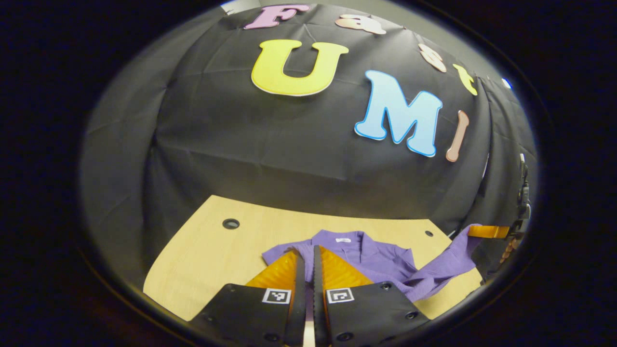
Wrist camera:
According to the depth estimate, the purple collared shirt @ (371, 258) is 40.8 centimeters from the camera.
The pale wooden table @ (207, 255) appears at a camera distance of 29.7 centimeters.
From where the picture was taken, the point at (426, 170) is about 54.8 centimeters away.
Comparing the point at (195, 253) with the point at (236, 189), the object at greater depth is the point at (236, 189).
